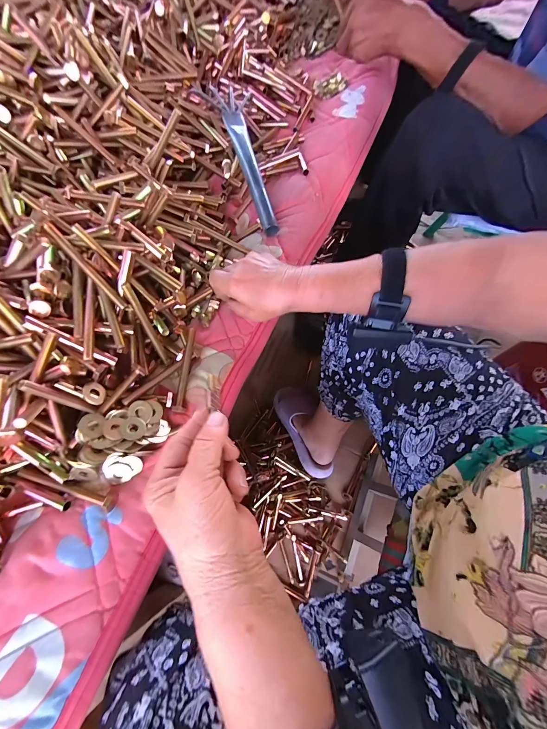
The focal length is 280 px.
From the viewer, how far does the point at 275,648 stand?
0.449 ft

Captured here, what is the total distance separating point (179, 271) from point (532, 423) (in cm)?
47.4

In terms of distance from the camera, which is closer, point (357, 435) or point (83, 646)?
point (83, 646)

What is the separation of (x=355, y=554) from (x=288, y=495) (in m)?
0.200

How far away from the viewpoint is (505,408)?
1.181 ft

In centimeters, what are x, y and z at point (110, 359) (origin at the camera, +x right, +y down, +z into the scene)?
(-17.3, -0.2, 28.2)

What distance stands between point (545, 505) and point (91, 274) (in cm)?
42.8

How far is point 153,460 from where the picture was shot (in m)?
0.283

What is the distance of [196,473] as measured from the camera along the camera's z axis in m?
0.163

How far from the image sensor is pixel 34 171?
1.195 ft

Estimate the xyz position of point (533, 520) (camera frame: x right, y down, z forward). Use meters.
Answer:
(0.190, 0.119, 0.219)

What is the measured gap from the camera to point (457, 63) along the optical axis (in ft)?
1.770

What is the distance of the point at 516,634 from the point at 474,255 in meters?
0.288

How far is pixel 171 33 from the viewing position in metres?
0.566

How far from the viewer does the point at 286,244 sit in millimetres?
450

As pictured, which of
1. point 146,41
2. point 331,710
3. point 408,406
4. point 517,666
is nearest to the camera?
point 331,710

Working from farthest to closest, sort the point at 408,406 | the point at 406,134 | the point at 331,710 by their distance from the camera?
1. the point at 406,134
2. the point at 408,406
3. the point at 331,710

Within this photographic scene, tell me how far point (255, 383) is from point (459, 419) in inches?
23.20

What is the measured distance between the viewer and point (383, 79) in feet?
2.236

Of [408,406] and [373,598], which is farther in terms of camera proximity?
[408,406]

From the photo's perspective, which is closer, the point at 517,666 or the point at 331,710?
the point at 331,710

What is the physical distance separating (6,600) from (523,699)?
1.209ft

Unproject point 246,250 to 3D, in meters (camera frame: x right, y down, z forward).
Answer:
(-0.046, -0.163, 0.437)
